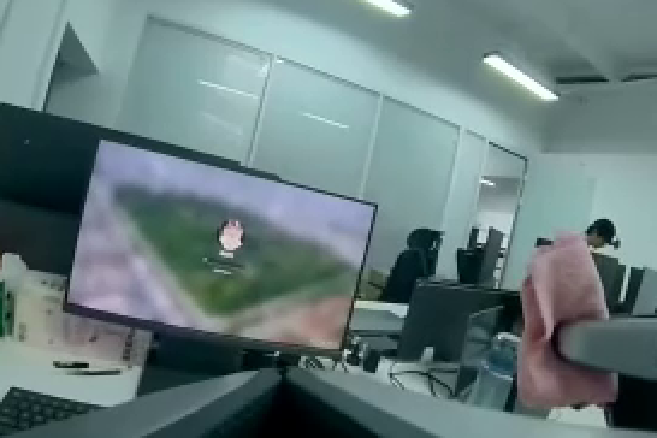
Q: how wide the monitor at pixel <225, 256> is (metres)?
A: Close to 0.32 metres.
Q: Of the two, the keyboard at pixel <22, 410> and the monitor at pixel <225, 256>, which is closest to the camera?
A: The keyboard is nearer the lens.
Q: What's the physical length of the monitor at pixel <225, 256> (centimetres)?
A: About 53 centimetres.
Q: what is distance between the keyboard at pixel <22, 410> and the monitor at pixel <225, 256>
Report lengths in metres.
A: About 0.41 metres, straight-line.
